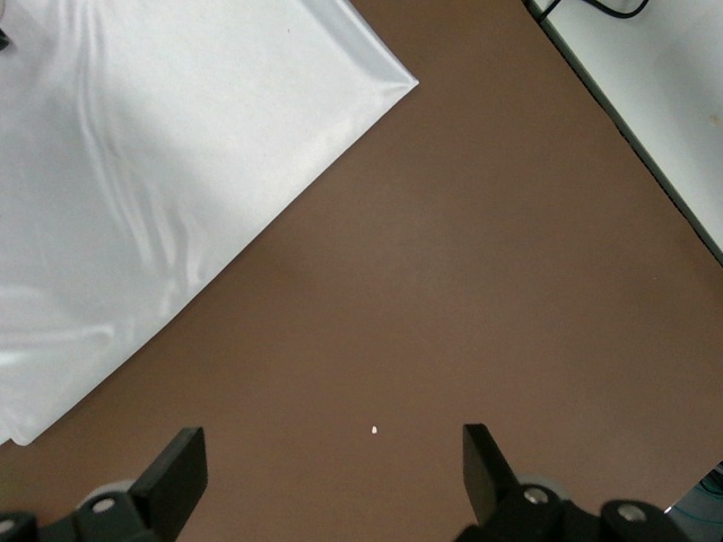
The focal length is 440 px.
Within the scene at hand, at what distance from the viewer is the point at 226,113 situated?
1.730ft

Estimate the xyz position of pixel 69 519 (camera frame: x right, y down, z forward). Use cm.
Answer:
(-6.8, 5.7, 10.1)

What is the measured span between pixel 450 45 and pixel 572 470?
630 millimetres

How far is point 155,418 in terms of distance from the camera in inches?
22.58

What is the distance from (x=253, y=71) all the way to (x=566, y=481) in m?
0.725

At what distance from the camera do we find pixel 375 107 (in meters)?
0.545

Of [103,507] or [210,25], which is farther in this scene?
[210,25]

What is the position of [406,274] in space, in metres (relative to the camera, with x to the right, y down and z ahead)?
(0.056, 0.003, 0.584)

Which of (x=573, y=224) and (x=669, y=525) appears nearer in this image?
(x=669, y=525)

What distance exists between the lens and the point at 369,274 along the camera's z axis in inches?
22.77

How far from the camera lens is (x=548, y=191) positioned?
589 millimetres

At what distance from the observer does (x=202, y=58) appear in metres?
0.515

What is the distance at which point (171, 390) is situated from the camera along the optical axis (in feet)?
1.872

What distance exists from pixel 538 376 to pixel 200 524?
1.705 feet

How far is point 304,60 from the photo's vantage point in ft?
1.732

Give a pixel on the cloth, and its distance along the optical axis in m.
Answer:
(148, 169), 0.527 m

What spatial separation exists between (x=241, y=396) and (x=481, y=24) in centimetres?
57.4

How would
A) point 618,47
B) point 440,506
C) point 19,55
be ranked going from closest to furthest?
point 19,55, point 618,47, point 440,506
